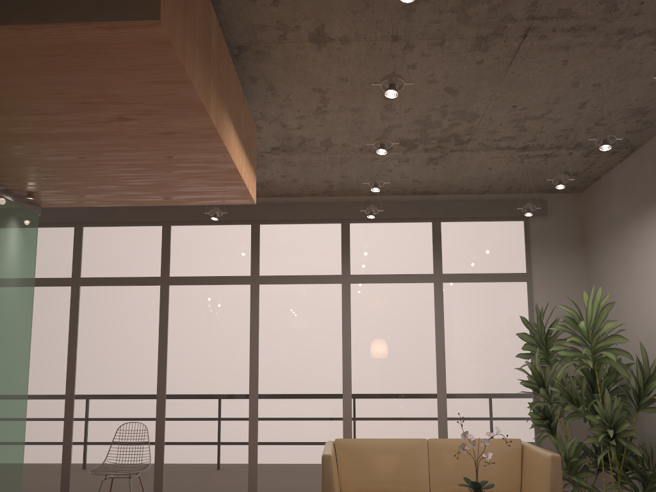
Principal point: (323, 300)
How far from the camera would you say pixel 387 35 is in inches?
133

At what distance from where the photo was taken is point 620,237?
5453mm

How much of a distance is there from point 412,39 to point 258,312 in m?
3.57

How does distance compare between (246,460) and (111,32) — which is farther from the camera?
(246,460)

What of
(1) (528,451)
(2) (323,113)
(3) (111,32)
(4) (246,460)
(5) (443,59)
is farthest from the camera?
(4) (246,460)

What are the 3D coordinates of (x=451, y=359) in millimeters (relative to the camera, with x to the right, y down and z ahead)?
(1384, 639, 6142)

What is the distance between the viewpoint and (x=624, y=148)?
201 inches

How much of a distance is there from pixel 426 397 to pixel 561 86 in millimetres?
3364

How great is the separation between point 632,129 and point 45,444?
653 cm

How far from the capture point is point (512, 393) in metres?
6.07

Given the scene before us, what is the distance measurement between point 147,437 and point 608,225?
5.31m

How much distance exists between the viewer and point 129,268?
6.41 metres

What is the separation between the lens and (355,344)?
620 centimetres

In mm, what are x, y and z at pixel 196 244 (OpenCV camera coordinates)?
(-1439, -641, 6414)

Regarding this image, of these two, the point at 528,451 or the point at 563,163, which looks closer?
the point at 528,451

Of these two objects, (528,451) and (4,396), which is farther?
(528,451)

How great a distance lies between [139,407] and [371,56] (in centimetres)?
443

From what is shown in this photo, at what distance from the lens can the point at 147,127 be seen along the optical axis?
9.25ft

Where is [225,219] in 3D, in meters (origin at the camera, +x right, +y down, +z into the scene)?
(-1.11, -0.92, 6.39)

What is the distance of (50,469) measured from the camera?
6150 mm

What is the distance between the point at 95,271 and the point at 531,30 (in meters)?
5.07

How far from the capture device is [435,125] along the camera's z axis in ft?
15.1

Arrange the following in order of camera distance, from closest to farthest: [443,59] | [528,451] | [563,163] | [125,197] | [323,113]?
[443,59], [125,197], [323,113], [528,451], [563,163]
